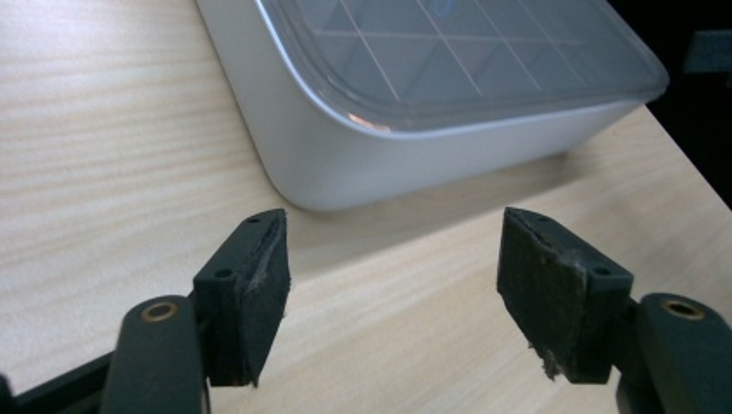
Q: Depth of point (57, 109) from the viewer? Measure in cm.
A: 17
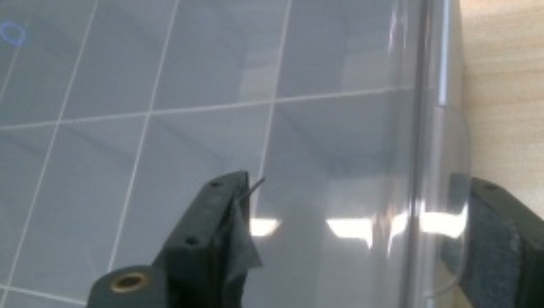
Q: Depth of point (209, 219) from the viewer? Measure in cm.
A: 8
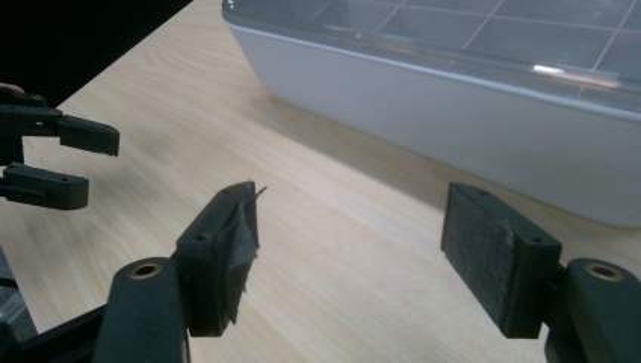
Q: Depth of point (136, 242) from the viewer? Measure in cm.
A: 26
